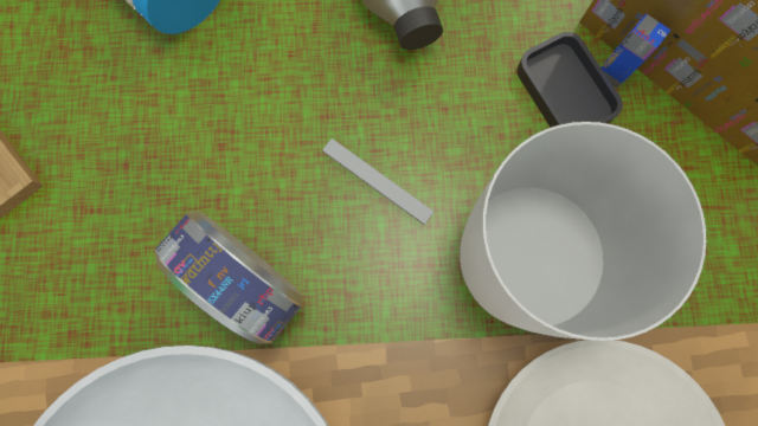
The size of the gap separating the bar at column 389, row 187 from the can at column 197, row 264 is 8.2 centimeters.
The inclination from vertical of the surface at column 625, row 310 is 2 degrees.
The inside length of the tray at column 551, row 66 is 6.3 centimeters.
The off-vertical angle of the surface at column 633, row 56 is 0 degrees.
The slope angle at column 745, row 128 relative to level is 90 degrees.
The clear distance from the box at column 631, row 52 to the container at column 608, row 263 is 8.5 centimeters.
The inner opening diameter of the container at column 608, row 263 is 10.0 centimeters.
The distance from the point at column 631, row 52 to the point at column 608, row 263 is 13.4 centimeters.
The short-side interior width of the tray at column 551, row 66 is 4.0 centimeters.
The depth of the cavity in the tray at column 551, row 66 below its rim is 1.1 centimeters.
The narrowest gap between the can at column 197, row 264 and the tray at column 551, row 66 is 20.1 centimeters.
